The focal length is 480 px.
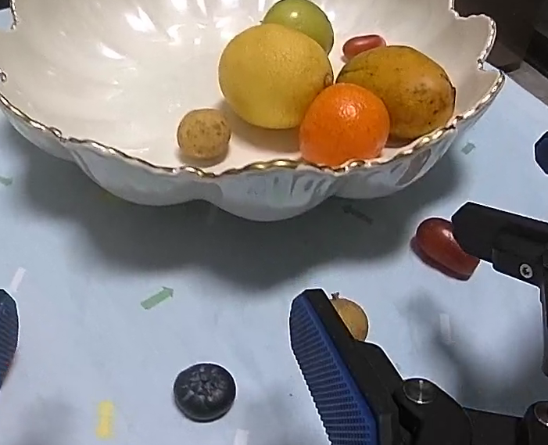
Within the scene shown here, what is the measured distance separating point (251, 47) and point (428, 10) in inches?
5.53

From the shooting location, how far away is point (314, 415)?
167 millimetres

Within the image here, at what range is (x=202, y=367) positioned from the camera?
6.52 inches

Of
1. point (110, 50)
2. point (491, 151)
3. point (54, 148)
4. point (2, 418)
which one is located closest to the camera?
point (2, 418)

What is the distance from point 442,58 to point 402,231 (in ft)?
0.378

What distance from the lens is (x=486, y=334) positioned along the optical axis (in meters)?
0.191

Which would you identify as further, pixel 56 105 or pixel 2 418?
pixel 56 105

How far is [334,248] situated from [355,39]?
0.516 feet

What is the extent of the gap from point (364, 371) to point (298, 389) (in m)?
0.087

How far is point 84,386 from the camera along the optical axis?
0.163m

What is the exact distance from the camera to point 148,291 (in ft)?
0.640

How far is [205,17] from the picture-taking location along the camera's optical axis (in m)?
0.335

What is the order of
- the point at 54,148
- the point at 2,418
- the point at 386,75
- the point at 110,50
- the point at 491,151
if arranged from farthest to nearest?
the point at 110,50
the point at 491,151
the point at 386,75
the point at 54,148
the point at 2,418

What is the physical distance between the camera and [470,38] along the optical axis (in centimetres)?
24.7

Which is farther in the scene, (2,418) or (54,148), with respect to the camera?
(54,148)

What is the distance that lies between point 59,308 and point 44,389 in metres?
0.037

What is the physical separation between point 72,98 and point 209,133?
0.091 metres

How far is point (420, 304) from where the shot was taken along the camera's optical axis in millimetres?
201

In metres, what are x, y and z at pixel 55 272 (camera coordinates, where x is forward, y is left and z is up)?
(0.195, 0.094, -0.024)

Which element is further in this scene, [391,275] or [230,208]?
[391,275]

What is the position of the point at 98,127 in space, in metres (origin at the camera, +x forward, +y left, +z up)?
(0.241, 0.094, 0.051)

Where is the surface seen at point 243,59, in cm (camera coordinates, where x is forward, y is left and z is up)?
(22.3, 1.3, 7.8)

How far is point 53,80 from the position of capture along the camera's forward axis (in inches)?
9.55
